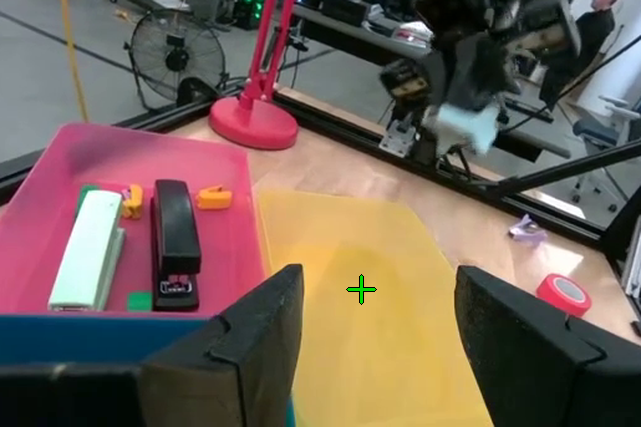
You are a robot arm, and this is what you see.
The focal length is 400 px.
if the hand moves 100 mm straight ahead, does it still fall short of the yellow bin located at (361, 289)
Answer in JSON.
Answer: {"value": true}
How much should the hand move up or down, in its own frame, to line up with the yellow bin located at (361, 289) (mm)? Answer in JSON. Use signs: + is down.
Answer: {"down_mm": 176}
